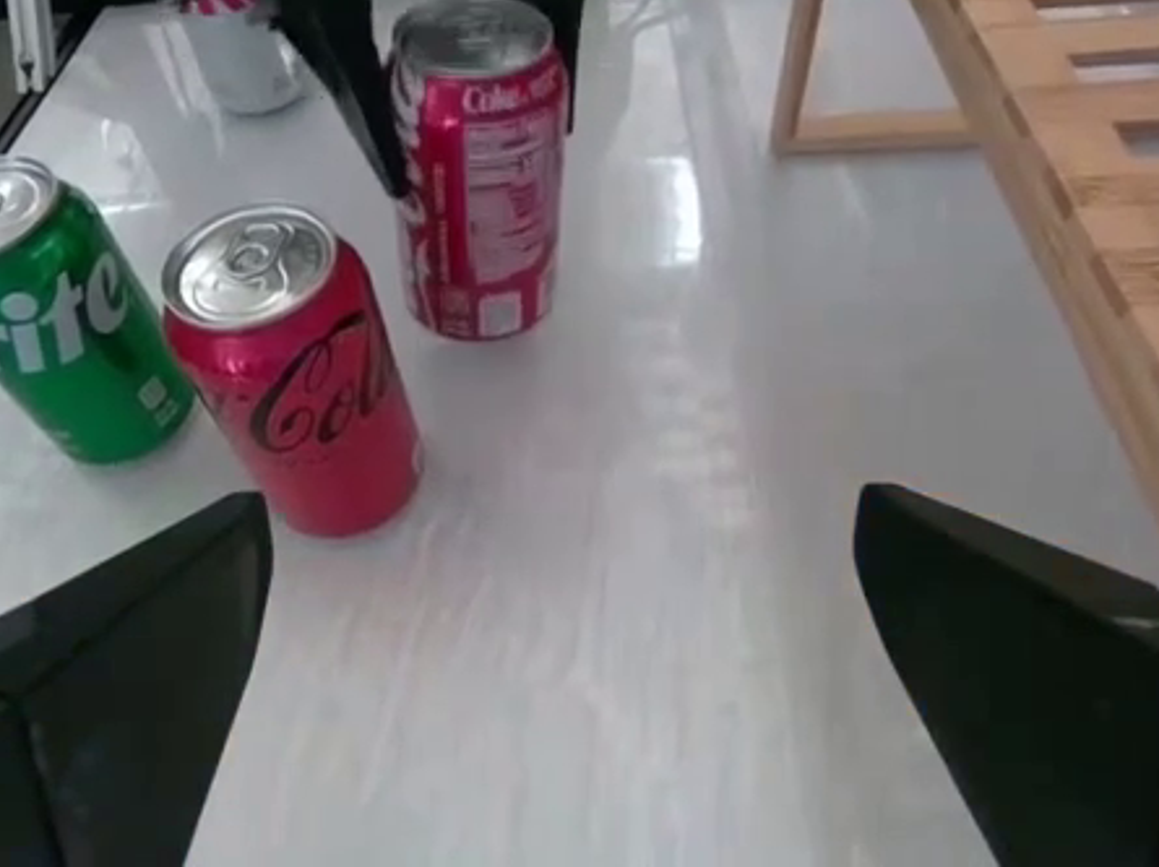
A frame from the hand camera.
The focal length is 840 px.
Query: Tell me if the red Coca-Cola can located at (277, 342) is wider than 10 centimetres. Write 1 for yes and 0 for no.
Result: 0
